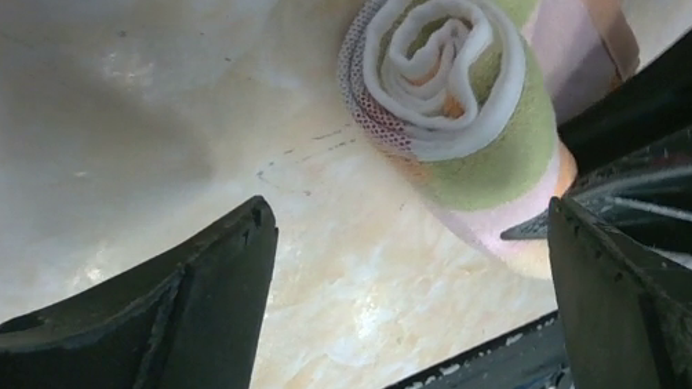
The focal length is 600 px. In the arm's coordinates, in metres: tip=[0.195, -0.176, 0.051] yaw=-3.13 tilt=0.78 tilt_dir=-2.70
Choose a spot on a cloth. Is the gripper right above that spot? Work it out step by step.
Cloth: at (491, 42)
Going straight down, the gripper lands at: (314, 142)
Error right in the image ~ 0.028 m
Error up in the image ~ 0.037 m
Image right, in the arm's axes = (cos(yaw), sin(yaw)) = (cos(-3.13), sin(-3.13)) = (-1.000, -0.012)
Image up, in the arm's axes = (-sin(yaw), cos(yaw)) = (0.012, -1.000)
Move = error right * image right + error up * image up = 0.028 * (-1.000, -0.012) + 0.037 * (0.012, -1.000) = (-0.028, -0.037) m
Target = tip + move = (0.195, -0.176) + (-0.028, -0.037) = (0.167, -0.213) m
Length of the move = sqrt((-0.028)**2 + (-0.037)**2) = 0.046 m
Lined up (within 0.02 m)? 0.046 >= 0.02, so no
